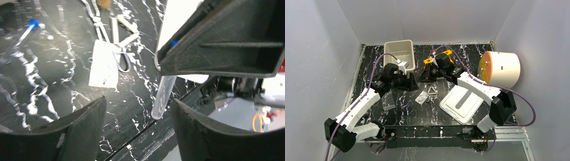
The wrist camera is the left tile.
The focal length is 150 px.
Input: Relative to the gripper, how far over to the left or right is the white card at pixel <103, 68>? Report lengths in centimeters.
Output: Left: 7.5 cm.
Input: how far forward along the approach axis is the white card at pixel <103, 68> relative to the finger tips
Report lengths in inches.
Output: 5.4 in.
